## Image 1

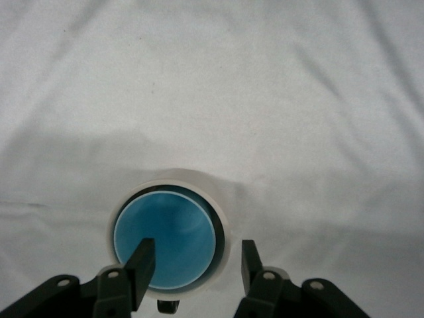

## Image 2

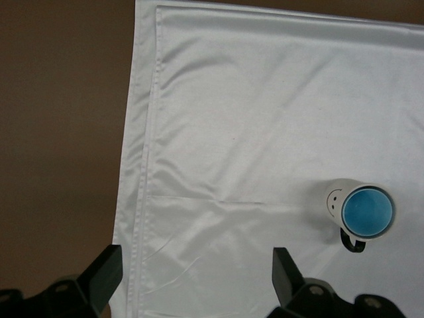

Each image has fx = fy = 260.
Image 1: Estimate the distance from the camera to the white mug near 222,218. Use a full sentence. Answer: The white mug near 222,218 lies at roughly 18.8 cm from the camera.
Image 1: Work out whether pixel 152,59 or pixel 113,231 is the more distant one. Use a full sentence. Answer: Given pixel 152,59 and pixel 113,231, the farther one from the lens is pixel 152,59.
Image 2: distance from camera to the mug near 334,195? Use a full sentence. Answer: The camera is separated from the mug near 334,195 by 44.1 cm.
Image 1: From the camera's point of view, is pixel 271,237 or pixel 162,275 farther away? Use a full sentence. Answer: Of pixel 162,275 and pixel 271,237, the one sitting further away is pixel 271,237.
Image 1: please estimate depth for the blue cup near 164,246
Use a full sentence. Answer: The blue cup near 164,246 lies at roughly 19.5 cm from the camera.
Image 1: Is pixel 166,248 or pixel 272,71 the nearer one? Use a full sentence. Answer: Of pixel 272,71 and pixel 166,248, the one nearer the lens is pixel 166,248.
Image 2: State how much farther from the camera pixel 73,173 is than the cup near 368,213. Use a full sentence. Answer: Behind the cup near 368,213, at a greater camera distance, sits pixel 73,173, by 10.3 cm.
